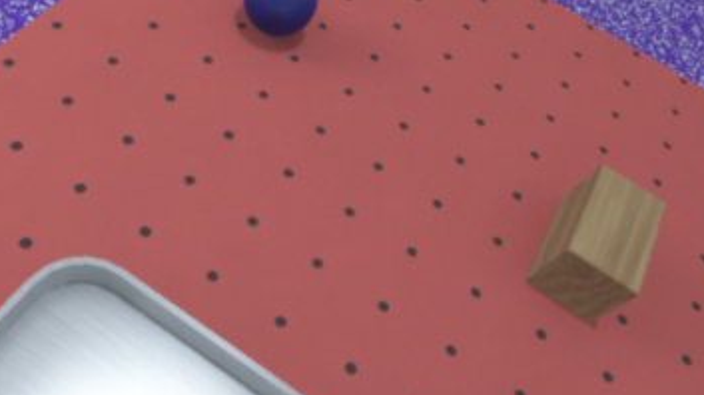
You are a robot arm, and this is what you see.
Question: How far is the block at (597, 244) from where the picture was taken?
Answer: around 440mm

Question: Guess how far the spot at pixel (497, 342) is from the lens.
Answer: around 430mm

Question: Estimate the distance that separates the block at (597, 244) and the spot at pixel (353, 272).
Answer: around 154mm

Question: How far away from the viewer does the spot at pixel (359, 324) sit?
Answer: around 400mm

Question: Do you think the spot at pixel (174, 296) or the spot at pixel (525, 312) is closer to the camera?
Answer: the spot at pixel (174, 296)

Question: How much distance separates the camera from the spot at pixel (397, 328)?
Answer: around 409mm

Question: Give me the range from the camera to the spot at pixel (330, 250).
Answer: around 422mm

